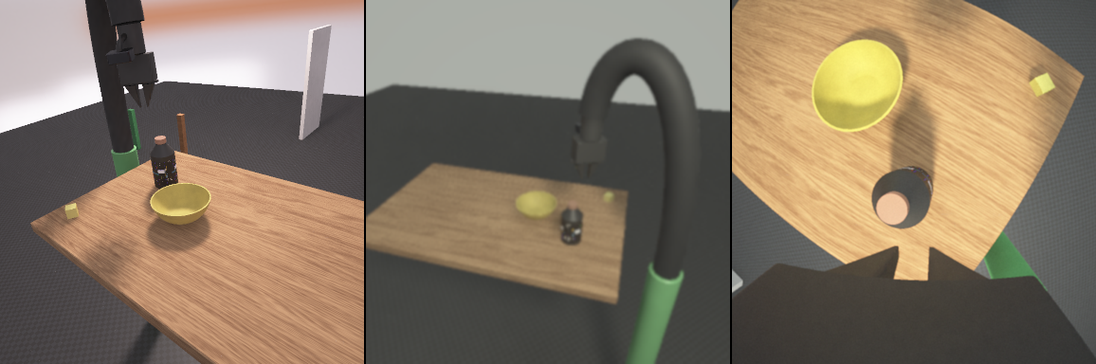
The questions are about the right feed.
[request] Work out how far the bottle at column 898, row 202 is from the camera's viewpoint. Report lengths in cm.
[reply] About 20.8 cm.
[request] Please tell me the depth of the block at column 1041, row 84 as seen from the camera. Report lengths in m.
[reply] About 0.277 m.
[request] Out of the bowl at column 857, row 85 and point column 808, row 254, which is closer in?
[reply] The bowl at column 857, row 85.
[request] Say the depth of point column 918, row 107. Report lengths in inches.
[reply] About 13.1 in.
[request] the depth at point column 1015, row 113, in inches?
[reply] About 12.3 in.
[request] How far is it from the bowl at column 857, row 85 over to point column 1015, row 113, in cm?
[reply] About 25.8 cm.
